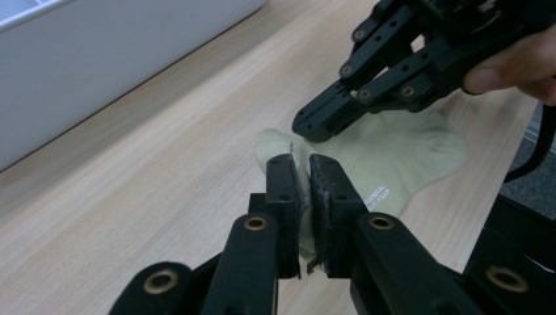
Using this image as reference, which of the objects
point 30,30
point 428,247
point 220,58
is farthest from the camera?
point 220,58

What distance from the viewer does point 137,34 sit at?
177mm

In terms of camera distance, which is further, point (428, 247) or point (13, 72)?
point (428, 247)

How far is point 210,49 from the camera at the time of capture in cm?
24.0

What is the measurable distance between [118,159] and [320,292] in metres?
0.149

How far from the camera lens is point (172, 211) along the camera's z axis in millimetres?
171

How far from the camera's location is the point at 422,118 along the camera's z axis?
0.715 feet

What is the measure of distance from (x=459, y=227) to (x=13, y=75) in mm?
261

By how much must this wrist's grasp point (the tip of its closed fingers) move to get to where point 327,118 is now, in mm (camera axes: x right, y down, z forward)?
(20, -31, 56)

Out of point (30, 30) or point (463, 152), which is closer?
point (30, 30)

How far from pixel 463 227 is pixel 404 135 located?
0.072 meters

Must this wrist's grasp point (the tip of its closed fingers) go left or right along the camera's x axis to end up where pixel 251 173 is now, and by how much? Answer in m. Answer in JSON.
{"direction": "left", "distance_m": 0.027}

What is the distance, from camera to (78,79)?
0.166m

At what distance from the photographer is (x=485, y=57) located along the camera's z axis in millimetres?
135

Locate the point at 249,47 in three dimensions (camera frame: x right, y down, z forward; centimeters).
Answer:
(-2.4, -9.4, 24.4)

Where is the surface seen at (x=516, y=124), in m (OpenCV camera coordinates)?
(0.188, -0.027, 0.223)

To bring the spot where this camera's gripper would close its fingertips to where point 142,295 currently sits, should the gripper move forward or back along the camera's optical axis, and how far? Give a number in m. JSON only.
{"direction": "back", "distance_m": 0.063}

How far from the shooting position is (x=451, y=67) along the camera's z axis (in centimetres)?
13.6

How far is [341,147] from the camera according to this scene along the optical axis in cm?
20.0

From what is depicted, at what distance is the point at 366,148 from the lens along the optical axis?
202mm

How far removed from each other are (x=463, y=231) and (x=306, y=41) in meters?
0.191

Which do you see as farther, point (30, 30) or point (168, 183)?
point (168, 183)

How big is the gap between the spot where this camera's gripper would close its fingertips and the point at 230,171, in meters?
0.084

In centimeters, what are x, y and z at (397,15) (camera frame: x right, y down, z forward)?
(6.7, -8.0, 15.8)

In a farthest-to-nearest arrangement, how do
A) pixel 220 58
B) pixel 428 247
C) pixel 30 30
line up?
1. pixel 220 58
2. pixel 428 247
3. pixel 30 30

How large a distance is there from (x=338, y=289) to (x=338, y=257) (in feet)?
0.321

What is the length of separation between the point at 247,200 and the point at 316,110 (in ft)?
0.229
